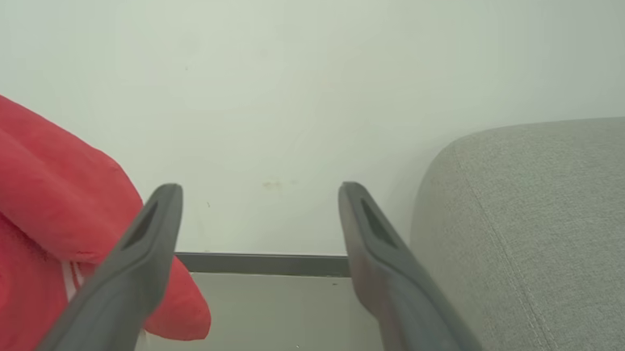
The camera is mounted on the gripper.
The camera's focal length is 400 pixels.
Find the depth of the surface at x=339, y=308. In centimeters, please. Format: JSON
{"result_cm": 72.0}

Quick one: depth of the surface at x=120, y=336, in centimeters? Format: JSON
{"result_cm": 7.0}

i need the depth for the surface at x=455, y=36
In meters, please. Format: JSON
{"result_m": 0.553}

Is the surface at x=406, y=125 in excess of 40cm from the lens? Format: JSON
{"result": true}

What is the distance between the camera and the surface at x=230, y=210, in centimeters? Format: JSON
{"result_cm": 74.2}

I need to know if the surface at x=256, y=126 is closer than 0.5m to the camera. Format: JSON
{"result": false}

